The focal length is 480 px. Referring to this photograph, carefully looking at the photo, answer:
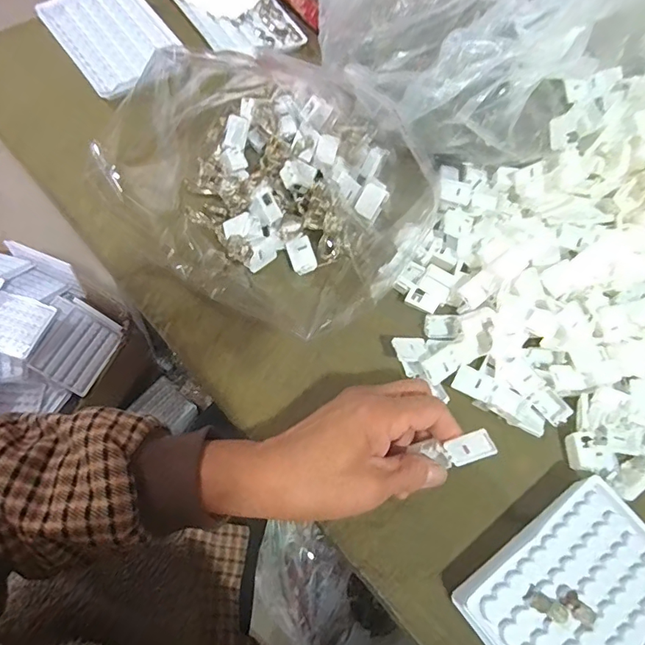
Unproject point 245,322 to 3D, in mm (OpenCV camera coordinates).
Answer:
(-61, 1, 368)

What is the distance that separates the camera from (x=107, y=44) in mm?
452

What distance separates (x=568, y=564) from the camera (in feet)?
0.984

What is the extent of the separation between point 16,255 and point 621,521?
0.894 m

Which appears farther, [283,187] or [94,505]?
[283,187]

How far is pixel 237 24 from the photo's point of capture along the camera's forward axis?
49.0 cm

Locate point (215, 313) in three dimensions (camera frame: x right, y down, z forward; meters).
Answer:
(-0.084, -0.006, 0.366)

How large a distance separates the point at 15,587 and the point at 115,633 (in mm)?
95

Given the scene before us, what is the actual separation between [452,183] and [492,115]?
0.067 meters

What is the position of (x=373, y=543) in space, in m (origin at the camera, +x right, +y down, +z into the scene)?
(0.034, 0.149, 0.311)

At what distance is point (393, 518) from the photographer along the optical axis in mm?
321

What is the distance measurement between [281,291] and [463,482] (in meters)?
0.198

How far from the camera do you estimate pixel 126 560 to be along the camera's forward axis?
38.4 cm

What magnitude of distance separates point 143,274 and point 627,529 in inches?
15.17

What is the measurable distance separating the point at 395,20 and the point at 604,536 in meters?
0.408

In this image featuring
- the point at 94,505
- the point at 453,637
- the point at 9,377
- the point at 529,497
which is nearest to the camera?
the point at 94,505

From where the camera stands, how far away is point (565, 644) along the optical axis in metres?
0.279

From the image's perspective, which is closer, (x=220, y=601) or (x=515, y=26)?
(x=515, y=26)

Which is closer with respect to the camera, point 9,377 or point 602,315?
point 602,315

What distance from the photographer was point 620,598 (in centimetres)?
29.5

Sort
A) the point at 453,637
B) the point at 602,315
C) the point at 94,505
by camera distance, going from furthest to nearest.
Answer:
the point at 602,315 → the point at 453,637 → the point at 94,505

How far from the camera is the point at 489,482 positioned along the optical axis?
34.4 centimetres

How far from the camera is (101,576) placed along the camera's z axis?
1.212ft
